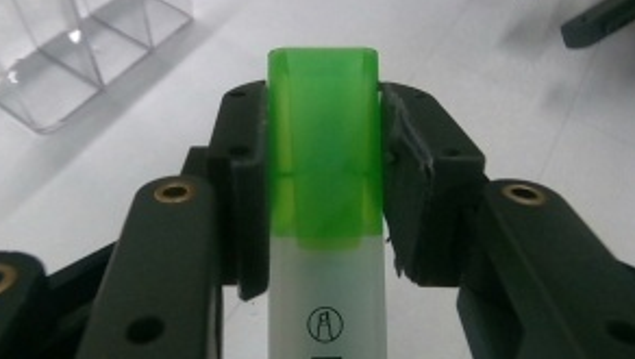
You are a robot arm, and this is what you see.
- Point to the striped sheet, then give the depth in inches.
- not visible
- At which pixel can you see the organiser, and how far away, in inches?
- (35, 5), 7.9 inches
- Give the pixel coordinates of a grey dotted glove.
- no grey dotted glove in view
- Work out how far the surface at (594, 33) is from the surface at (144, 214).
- 11.3 inches
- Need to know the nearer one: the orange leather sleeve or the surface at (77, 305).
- can't see any orange leather sleeve
